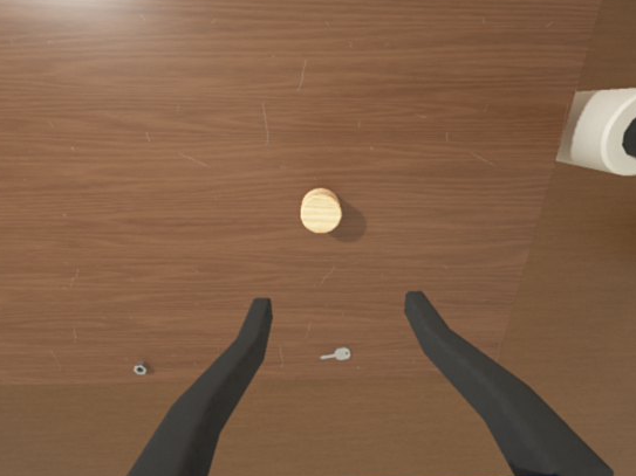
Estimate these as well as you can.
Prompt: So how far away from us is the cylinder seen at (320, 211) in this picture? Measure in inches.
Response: 12.6 in

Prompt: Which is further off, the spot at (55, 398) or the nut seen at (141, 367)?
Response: the spot at (55, 398)

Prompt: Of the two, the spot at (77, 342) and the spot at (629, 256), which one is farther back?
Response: the spot at (629, 256)

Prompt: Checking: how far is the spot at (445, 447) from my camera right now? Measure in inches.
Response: 75.4 in

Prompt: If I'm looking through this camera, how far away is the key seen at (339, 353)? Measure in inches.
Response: 17.3 in

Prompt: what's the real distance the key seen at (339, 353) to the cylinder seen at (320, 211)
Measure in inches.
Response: 9.2 in

